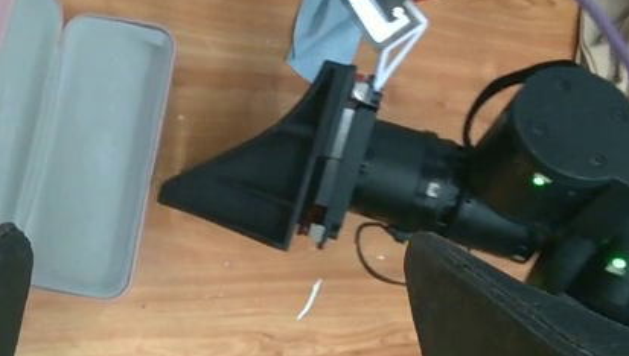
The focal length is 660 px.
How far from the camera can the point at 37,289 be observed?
0.368 metres

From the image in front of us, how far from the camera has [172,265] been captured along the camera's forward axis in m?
0.419

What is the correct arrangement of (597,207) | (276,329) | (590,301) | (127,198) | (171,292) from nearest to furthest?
1. (597,207)
2. (590,301)
3. (127,198)
4. (171,292)
5. (276,329)

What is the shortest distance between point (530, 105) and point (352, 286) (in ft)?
0.777

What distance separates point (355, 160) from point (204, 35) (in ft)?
0.518

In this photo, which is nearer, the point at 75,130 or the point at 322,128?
the point at 322,128

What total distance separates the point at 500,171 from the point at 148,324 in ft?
0.753

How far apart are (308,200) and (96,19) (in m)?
0.166

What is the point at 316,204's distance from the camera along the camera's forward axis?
0.345 metres

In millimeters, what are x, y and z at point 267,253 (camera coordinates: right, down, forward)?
(-34, 52, 460)

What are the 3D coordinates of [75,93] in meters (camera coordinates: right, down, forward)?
(-0.142, -0.050, 0.374)

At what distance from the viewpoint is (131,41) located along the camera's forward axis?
0.372 metres

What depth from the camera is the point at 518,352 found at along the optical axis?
0.099 metres

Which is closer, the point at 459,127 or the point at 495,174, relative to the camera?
the point at 495,174

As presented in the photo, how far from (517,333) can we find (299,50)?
395 mm

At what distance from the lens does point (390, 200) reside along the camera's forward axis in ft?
1.194

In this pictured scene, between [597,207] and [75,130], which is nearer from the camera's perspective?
[597,207]

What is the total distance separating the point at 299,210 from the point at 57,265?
0.456ft

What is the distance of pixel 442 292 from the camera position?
0.129 metres

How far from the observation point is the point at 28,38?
328 mm

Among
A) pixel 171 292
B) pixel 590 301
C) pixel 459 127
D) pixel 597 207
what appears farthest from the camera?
pixel 459 127

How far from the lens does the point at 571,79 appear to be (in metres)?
0.313

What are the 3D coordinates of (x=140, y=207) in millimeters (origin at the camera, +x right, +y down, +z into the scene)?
(-101, 17, 372)
